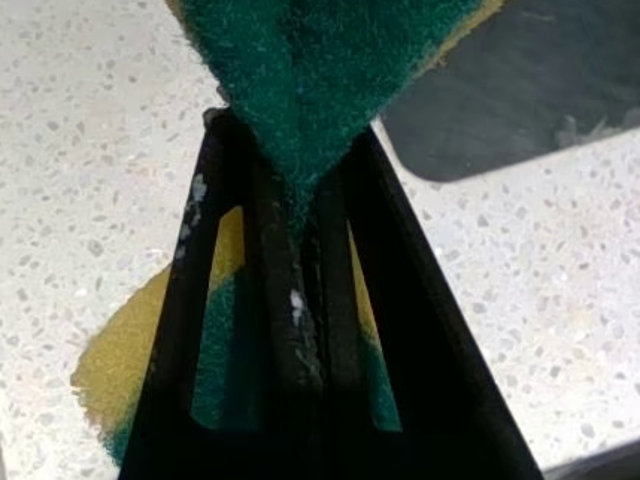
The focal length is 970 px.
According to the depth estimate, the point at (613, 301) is 12.2 inches from the camera.
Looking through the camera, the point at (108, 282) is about 11.9 inches away.
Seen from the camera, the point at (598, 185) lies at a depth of 12.9 inches.
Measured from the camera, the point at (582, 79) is 24.6 inches away.
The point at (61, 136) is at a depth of 12.5 inches.
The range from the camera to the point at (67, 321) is 11.7 inches.
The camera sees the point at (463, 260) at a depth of 12.1 inches.
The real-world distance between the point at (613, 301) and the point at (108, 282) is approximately 6.1 inches.
